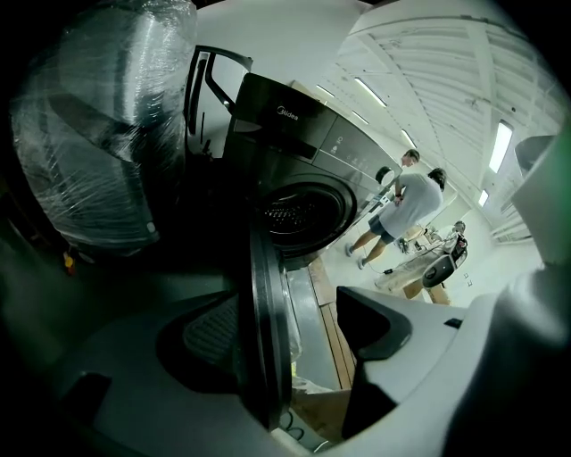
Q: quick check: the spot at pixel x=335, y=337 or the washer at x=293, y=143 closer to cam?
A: The washer at x=293, y=143 is in front.
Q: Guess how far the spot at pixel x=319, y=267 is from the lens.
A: The spot at pixel x=319, y=267 sits about 103.0 cm away.
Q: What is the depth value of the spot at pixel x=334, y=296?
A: The spot at pixel x=334, y=296 sits about 90.3 cm away.
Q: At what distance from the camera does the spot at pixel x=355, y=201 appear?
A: It's about 46.0 cm away.
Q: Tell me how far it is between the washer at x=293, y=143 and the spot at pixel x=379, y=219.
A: Estimated: 156.0 cm.
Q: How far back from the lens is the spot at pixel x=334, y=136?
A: Roughly 27.1 cm.
